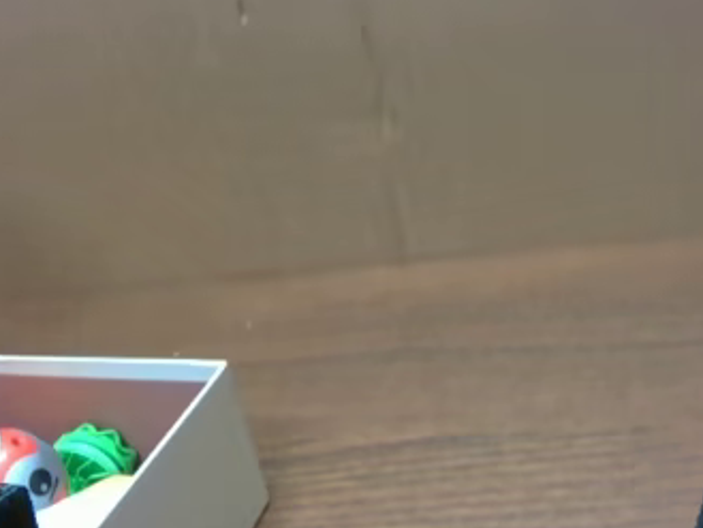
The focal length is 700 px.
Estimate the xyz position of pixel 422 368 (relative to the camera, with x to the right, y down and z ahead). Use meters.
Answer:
(0.048, 0.072, 0.475)

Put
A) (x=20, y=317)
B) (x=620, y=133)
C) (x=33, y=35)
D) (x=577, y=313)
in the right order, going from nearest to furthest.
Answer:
(x=577, y=313)
(x=620, y=133)
(x=33, y=35)
(x=20, y=317)

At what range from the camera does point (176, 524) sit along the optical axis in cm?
29.5

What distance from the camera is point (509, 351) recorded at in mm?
474

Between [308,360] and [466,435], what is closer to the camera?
[466,435]

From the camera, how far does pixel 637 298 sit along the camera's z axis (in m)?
0.50

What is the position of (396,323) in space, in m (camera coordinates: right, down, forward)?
(0.035, 0.047, 0.538)

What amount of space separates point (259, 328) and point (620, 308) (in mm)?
281

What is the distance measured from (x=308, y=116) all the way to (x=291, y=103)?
0.71 inches

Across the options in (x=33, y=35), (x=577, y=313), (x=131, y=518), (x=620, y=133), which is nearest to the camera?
(x=131, y=518)

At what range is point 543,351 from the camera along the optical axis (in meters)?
0.47

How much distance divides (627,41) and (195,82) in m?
0.35

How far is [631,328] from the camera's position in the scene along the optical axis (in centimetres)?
47.0

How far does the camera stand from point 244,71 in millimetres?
592

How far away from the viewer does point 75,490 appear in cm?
36.9

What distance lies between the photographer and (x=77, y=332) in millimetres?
637

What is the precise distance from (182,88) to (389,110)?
183 mm

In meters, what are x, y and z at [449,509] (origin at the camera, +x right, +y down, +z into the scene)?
(0.050, 0.125, 0.351)

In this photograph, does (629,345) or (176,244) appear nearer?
(629,345)

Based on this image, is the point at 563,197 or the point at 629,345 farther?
the point at 563,197

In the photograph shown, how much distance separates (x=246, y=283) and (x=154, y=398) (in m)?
0.30

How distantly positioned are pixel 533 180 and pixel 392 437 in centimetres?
27.8

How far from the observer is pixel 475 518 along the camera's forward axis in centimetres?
34.4
